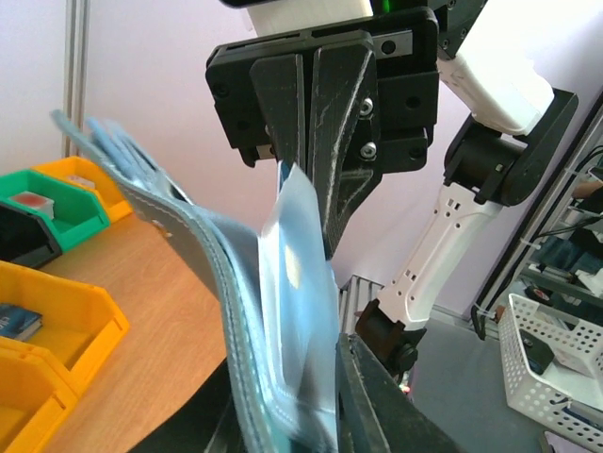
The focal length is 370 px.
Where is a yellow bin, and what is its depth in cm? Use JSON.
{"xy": [111, 195], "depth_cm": 80.1}
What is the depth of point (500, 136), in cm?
40.8
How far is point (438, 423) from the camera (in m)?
0.55
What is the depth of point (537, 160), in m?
0.39
